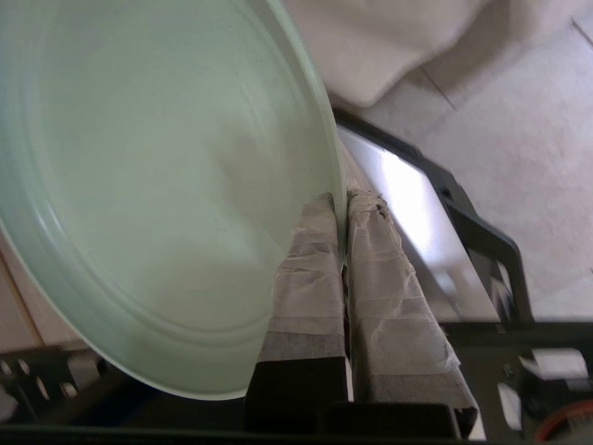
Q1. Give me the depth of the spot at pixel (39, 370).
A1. Somewhere near 0.527 metres.

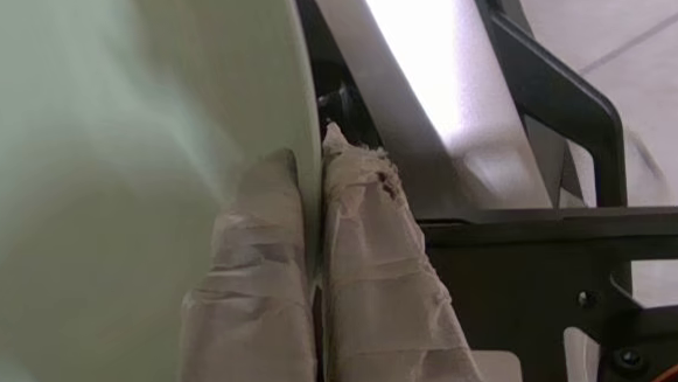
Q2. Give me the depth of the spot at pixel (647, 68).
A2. Somewhere near 0.665 metres.

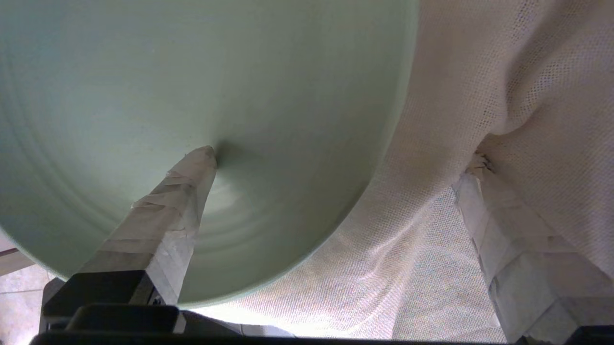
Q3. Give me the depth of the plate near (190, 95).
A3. Somewhere near 0.123 metres.

